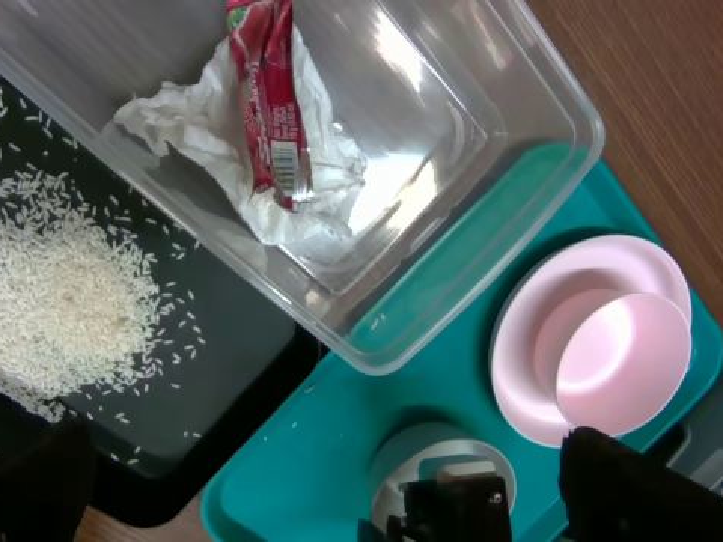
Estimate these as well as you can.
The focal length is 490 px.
Input: Up or down, and how much, to bring the fingers in line with the smooth teal tray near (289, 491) in the wrist camera picture?
(A) 26 centimetres down
(B) 26 centimetres up
Output: (A) 26 centimetres down
Input: Give me the side offset to the smooth teal tray, measured from the fingertips.
(A) 3 centimetres right
(B) 3 centimetres left
Output: (B) 3 centimetres left
Input: Tell me the gap between the fingertips and the red wrapper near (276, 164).
(A) 42 centimetres
(B) 21 centimetres
(C) 10 centimetres
(D) 5 centimetres
Output: (B) 21 centimetres
Input: How far should the end effector advance along its axis to be level with the smooth teal tray?
(A) 11 centimetres
(B) 21 centimetres
Output: (B) 21 centimetres
